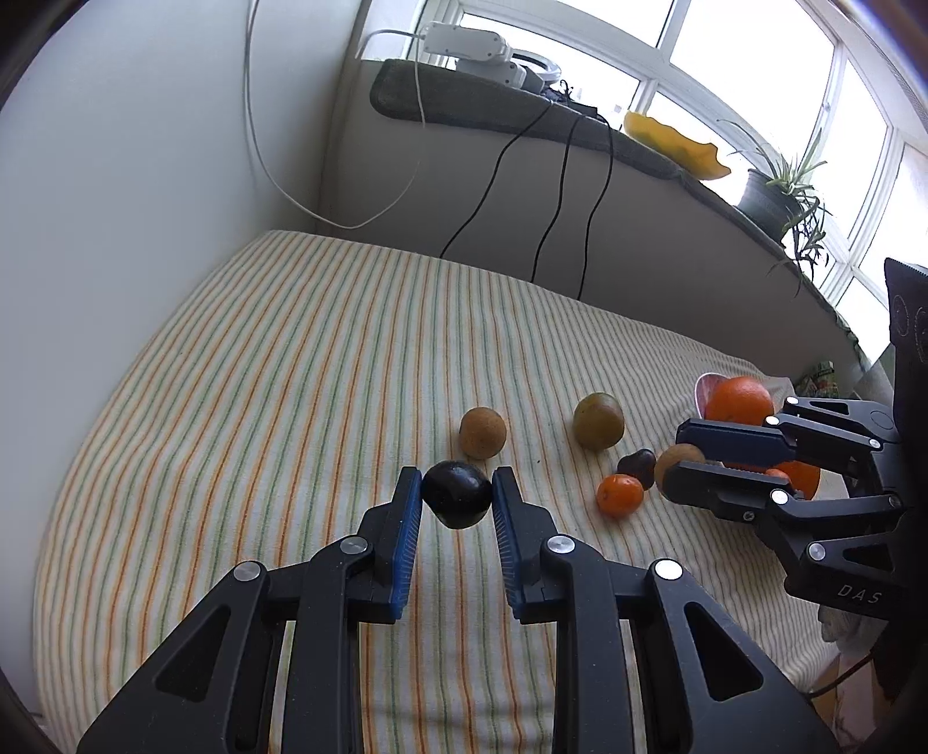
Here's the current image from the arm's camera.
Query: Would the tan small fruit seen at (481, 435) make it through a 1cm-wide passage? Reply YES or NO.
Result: NO
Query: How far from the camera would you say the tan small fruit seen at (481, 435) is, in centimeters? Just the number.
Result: 17.5
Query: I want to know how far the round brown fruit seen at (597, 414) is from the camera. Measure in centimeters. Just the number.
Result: 19.8
